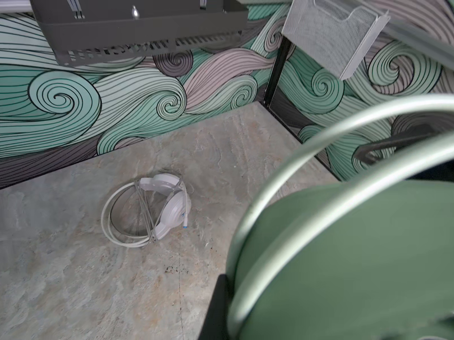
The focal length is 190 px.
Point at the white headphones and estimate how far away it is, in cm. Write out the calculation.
Pixel: (167, 184)
Endpoints: (102, 228), (187, 193)
Span in pixels = √((187 − 102)² + (228 − 193)²) = 92 px
True span ≈ 25.0 cm
Distance from the camera = focal length × true span ÷ span in pixels = 190 × 25.0 ÷ 92 = 51.6 cm
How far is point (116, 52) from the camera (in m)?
0.352
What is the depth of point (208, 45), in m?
0.445
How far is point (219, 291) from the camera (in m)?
0.079
